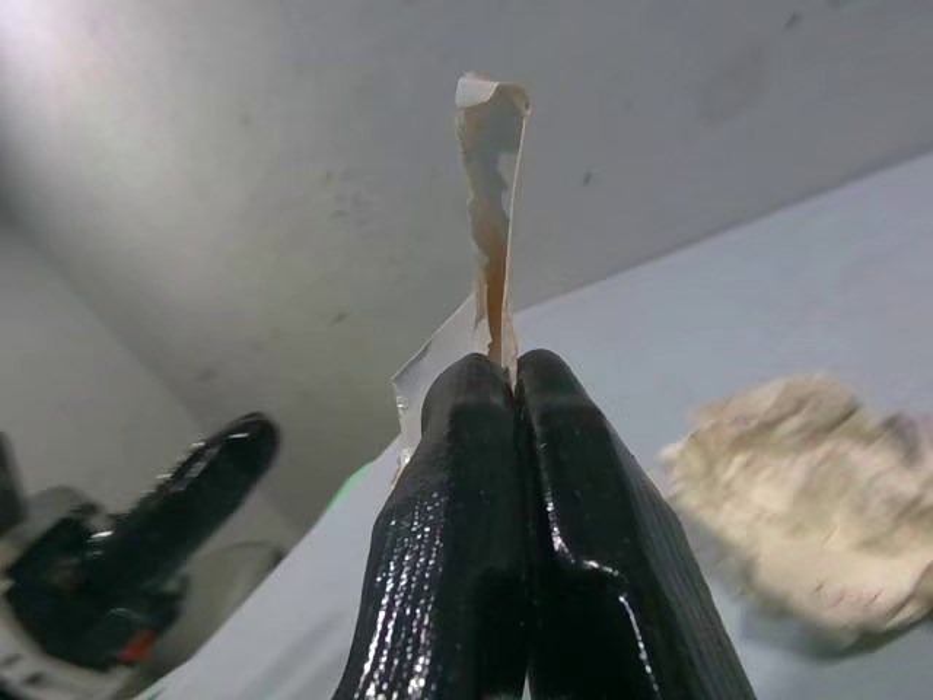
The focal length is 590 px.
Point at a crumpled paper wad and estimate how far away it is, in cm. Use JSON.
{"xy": [809, 489], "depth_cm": 24.0}
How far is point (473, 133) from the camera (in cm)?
10.8
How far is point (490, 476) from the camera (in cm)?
6.4
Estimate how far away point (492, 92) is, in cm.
10.5
